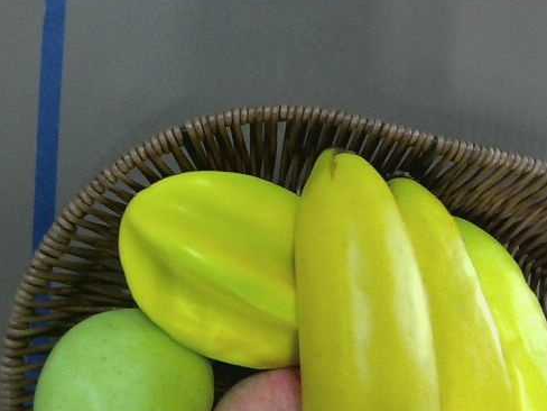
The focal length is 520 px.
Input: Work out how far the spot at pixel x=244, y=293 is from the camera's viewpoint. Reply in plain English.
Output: The spot at pixel x=244, y=293 sits about 7.3 in away.
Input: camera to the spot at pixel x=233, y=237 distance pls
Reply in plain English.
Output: I'd estimate 7.3 in.
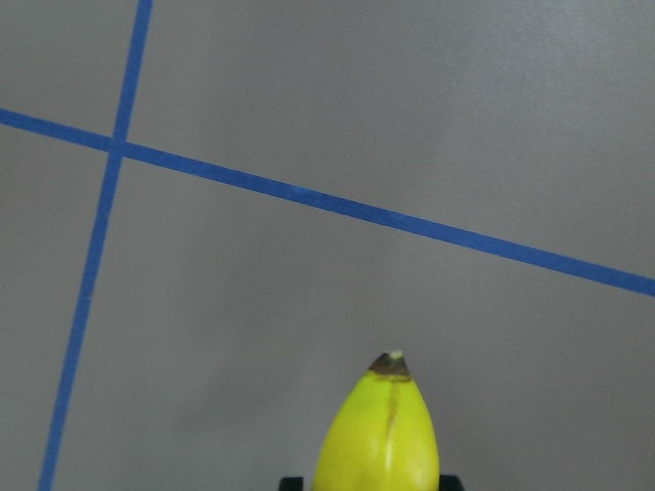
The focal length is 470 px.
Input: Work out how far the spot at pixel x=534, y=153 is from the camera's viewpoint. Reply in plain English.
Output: The spot at pixel x=534, y=153 sits about 11.2 in away.
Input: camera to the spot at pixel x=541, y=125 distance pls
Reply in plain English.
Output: I'd estimate 11.2 in.
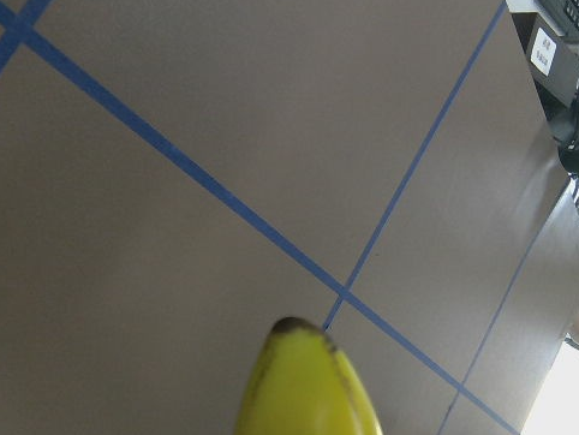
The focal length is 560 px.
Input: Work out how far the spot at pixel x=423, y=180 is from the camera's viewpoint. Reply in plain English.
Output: The spot at pixel x=423, y=180 sits about 25.2 in away.
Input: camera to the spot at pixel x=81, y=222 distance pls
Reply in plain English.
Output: I'd estimate 14.2 in.
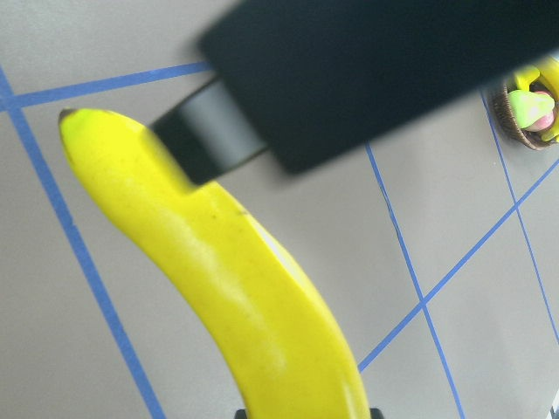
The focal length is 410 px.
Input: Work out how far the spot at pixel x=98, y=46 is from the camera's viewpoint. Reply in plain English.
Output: The spot at pixel x=98, y=46 sits about 14.1 in away.
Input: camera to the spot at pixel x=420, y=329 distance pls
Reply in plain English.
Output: I'd estimate 23.5 in.
